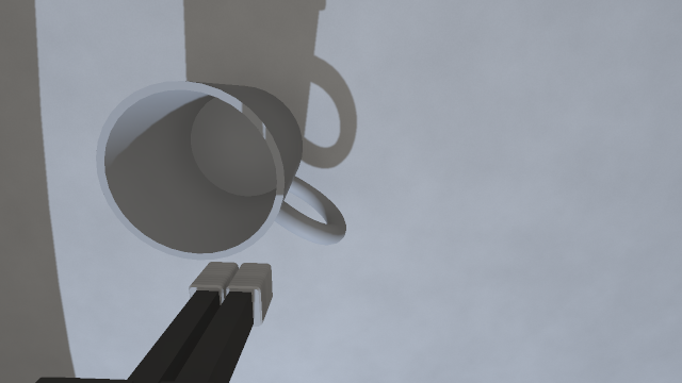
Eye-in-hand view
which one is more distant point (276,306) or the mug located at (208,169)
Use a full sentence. Of point (276,306) and the mug located at (208,169), the one farther from the camera is point (276,306).
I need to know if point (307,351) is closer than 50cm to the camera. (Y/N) Y
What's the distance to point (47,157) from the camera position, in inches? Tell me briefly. The z-distance from the camera to point (47,157) is 7.8in.
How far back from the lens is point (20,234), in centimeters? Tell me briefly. The distance between the lens and point (20,234) is 21.3cm.
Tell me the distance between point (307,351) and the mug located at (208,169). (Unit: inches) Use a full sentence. Taking depth into account, point (307,351) and the mug located at (208,169) are 6.2in apart.
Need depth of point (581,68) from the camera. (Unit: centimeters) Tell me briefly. From the viewpoint of this photo, point (581,68) is 19.2cm away.
